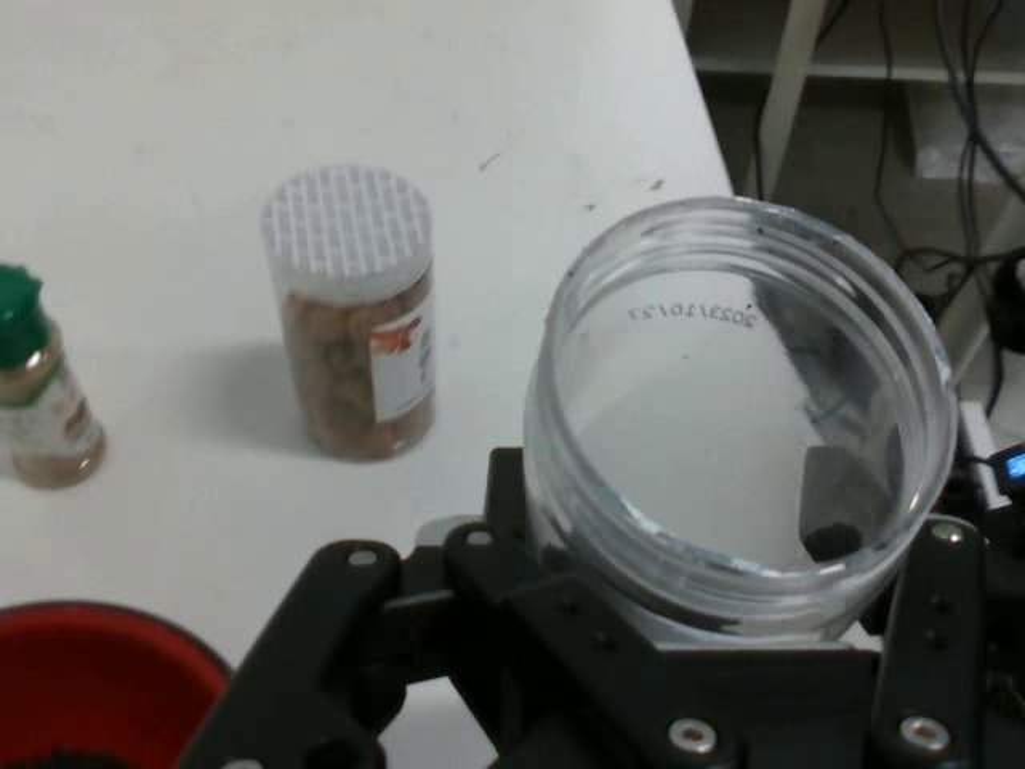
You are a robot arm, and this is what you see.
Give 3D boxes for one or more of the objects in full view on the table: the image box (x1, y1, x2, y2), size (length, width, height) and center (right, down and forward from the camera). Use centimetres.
plastic jar of nuts: [263, 165, 434, 460], [5.9, 5.9, 11.8], [-6.5, -2.3, 40.8] cm

